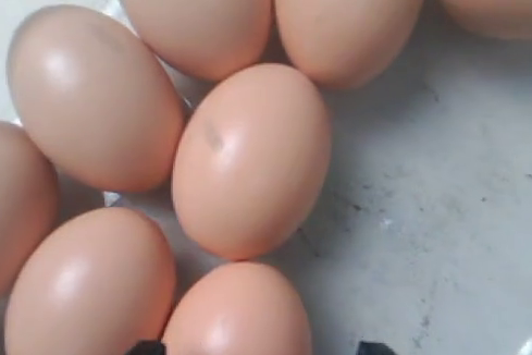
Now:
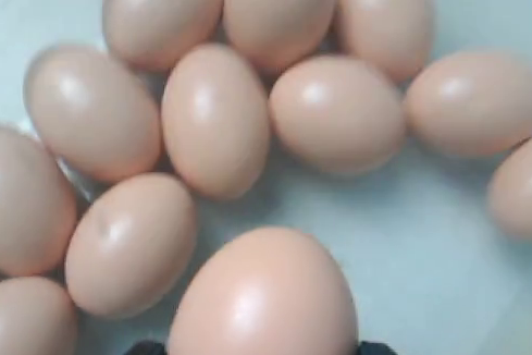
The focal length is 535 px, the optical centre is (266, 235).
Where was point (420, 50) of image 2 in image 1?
out of view
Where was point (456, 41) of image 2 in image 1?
out of view
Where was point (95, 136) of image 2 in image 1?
out of view
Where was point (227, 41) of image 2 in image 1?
out of view
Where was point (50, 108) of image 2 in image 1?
out of view
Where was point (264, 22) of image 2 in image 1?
out of view
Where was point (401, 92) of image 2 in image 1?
out of view
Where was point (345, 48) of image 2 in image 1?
out of view
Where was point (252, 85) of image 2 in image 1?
out of view
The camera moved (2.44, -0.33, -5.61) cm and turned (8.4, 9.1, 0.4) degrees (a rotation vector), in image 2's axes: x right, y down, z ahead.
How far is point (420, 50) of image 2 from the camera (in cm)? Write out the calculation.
Same point in image 1: out of view, so can't triangulate
Estimated depth ≈ 23.0 cm
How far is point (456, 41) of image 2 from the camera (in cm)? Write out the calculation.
Same point in image 1: out of view, so can't triangulate
Estimated depth ≈ 28.1 cm
